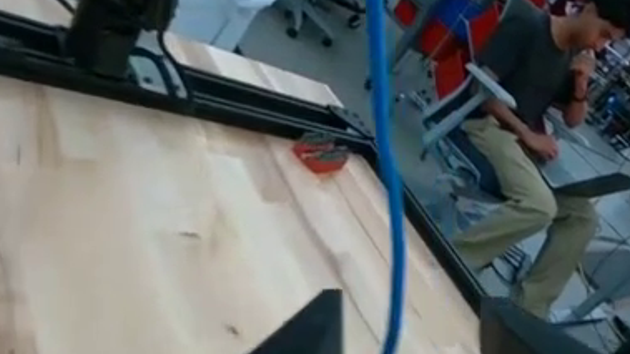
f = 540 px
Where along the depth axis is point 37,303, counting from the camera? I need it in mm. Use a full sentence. Relative to the camera, point 37,303 sits at a depth of 329 mm.
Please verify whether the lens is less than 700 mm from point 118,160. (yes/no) yes
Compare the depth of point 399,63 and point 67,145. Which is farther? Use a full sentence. Between point 399,63 and point 67,145, the object deeper in the scene is point 399,63.
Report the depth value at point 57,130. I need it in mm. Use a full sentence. Relative to the camera, point 57,130 sits at a depth of 460 mm.
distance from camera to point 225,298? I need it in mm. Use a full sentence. The camera's distance to point 225,298 comes out to 410 mm.
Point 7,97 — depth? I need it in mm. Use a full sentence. The depth of point 7,97 is 458 mm.
